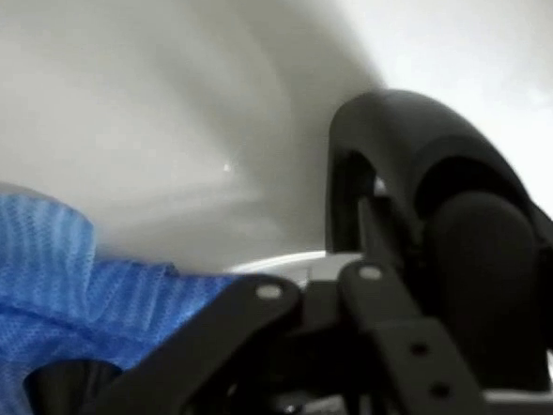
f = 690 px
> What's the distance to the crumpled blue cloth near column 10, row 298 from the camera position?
24.8 cm.
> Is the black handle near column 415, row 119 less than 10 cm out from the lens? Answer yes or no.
No.
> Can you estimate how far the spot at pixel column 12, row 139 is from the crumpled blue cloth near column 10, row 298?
5.5 cm.
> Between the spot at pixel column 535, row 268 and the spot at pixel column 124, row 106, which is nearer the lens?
The spot at pixel column 535, row 268.
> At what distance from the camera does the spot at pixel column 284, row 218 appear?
25.5 cm.
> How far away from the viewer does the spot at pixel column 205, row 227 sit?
25.5 cm.
